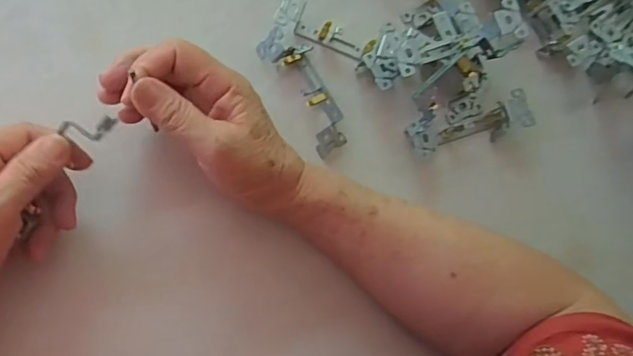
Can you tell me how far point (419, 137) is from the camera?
1.369ft

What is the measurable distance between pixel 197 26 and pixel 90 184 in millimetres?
158

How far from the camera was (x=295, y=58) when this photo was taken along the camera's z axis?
413mm

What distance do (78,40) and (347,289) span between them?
0.289 metres

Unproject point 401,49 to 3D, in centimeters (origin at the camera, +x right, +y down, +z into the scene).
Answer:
(6.1, -9.6, 40.1)

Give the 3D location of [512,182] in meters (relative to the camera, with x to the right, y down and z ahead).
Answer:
(0.164, 0.006, 0.466)

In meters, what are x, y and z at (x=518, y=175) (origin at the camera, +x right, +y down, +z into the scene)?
(0.170, -0.001, 0.468)

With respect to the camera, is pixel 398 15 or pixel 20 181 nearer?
pixel 20 181

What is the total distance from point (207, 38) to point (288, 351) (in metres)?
0.258

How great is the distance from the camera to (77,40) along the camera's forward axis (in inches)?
14.85

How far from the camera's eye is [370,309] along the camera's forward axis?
0.395 m

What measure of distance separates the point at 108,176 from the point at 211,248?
0.094 meters

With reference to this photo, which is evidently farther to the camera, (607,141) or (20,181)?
(607,141)

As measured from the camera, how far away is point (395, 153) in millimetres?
437

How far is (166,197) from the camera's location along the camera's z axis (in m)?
0.362

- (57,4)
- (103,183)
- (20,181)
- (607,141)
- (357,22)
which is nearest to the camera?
(20,181)

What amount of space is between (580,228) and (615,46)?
156 mm

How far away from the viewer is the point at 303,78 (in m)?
0.419

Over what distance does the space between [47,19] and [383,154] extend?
29.4cm

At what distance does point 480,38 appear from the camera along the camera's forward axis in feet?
1.395

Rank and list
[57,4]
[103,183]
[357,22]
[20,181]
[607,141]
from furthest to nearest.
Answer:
[607,141]
[357,22]
[57,4]
[103,183]
[20,181]

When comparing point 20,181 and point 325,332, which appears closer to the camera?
point 20,181

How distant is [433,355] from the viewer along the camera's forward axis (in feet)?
1.318
